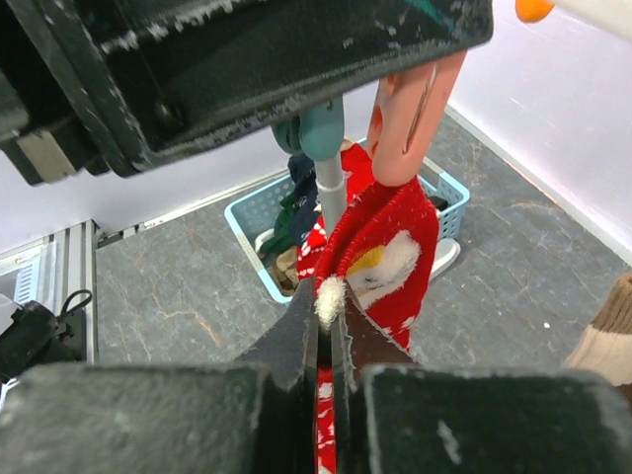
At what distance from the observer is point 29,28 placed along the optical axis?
0.237 ft

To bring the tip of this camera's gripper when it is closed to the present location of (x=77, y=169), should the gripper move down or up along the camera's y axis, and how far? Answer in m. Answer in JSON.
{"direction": "up", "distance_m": 0.030}

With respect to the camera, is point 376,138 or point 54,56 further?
point 376,138

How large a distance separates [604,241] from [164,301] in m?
0.638

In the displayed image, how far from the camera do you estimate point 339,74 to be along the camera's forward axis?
0.302 feet

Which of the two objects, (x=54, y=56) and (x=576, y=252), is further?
(x=576, y=252)

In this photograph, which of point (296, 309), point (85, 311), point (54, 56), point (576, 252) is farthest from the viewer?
point (85, 311)

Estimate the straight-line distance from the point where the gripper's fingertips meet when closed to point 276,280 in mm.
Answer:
462

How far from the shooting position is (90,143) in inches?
3.32

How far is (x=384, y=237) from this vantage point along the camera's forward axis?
0.146 meters

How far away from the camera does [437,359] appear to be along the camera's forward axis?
0.508m

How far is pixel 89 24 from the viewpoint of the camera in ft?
0.242

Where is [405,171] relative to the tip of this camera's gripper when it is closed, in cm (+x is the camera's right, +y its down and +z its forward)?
(2.3, -3.7, -2.3)

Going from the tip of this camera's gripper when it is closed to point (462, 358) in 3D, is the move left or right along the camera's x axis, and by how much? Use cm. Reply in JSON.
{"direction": "right", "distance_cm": 17.2}

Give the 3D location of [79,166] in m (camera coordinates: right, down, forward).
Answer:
(-0.045, -0.013, 0.082)

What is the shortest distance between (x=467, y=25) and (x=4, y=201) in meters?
0.853

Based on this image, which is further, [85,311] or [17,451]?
[85,311]

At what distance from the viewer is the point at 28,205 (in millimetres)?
756

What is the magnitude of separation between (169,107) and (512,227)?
61.7cm

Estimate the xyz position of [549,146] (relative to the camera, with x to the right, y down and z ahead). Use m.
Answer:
(0.361, -0.139, 0.642)

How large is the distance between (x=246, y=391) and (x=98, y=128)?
67 mm

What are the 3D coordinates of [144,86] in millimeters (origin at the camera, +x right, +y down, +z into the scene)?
(-33, -29, 84)

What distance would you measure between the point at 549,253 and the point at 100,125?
616 millimetres

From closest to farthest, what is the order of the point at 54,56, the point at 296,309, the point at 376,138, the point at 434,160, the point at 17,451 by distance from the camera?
the point at 17,451 < the point at 54,56 < the point at 296,309 < the point at 376,138 < the point at 434,160

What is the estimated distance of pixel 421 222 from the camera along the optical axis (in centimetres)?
15.7

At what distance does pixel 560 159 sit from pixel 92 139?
69.0cm

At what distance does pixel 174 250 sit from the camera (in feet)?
2.358
